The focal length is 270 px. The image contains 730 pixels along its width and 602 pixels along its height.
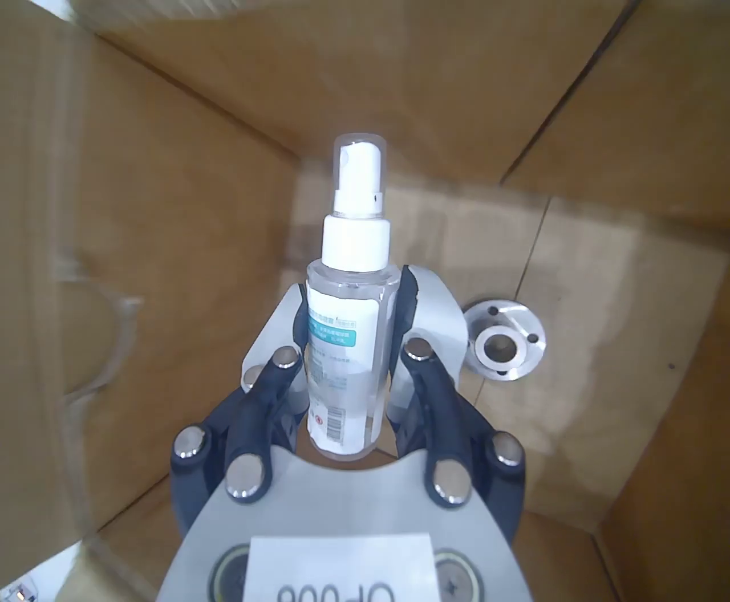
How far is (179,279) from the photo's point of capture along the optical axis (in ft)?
0.48

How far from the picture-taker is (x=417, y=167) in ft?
0.56

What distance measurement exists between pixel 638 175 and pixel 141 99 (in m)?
0.22

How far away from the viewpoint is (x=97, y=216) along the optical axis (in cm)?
10.4

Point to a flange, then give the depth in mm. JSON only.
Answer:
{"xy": [505, 347], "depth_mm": 176}

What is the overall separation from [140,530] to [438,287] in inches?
7.21

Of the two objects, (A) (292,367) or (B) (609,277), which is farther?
(B) (609,277)

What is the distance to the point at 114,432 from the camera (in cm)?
13.6

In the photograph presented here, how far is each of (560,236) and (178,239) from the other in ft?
0.73

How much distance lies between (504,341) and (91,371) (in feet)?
0.74

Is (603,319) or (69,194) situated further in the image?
(603,319)

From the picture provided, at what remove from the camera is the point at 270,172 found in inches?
7.31

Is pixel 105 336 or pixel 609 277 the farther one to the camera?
pixel 609 277

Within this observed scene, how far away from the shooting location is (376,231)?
0.10 m

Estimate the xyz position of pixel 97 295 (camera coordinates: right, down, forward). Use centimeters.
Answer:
(-11.0, 0.2, 11.3)

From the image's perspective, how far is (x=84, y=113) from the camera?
0.292ft

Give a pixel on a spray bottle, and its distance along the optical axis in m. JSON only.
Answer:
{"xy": [351, 320], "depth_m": 0.101}

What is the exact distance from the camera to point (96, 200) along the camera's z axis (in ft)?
0.34

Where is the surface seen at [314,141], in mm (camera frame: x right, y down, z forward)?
(-24, -89, 161)
